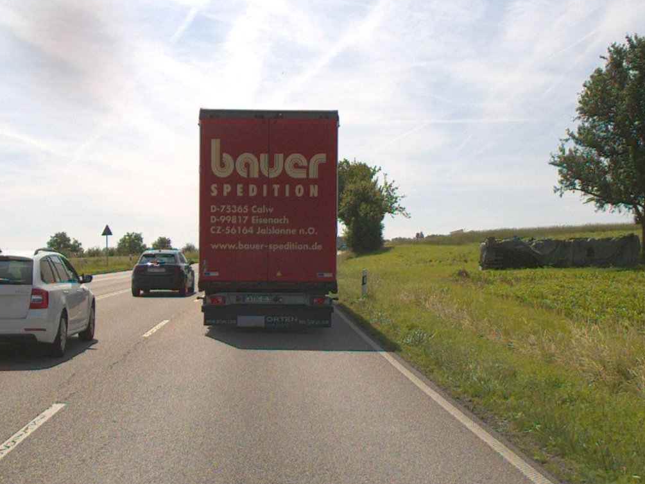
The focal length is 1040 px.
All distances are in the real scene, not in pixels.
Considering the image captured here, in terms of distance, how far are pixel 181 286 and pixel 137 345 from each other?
16.2 metres

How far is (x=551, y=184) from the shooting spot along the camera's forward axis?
57.2m

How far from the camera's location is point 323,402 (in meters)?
10.4

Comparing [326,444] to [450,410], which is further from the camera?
[450,410]

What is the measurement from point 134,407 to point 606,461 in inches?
178

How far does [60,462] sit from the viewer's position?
7.28 meters

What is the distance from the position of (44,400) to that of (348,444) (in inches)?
147

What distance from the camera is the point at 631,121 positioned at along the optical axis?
5477cm

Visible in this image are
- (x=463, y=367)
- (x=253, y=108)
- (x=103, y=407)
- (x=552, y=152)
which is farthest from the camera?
(x=552, y=152)

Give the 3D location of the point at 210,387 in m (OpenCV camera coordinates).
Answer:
(-1.25, 1.53, 11.38)

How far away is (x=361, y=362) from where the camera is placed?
47.4ft

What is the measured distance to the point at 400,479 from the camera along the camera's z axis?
7.04m

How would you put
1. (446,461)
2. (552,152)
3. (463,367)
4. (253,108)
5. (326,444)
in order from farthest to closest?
(552,152), (253,108), (463,367), (326,444), (446,461)

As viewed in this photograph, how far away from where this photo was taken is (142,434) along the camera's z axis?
8.47 m

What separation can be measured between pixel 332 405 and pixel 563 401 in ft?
7.24

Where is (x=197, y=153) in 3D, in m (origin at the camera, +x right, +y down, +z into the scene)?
(-2.20, -1.50, 18.27)

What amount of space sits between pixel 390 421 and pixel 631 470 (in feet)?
8.89

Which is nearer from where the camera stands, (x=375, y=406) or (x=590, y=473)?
(x=590, y=473)

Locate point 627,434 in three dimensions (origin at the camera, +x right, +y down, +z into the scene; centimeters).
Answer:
(247, 149, 855)

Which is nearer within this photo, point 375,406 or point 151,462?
point 151,462

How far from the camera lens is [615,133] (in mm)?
56752

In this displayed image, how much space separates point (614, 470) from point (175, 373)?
6.88 meters

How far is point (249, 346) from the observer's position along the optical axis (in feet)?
53.8
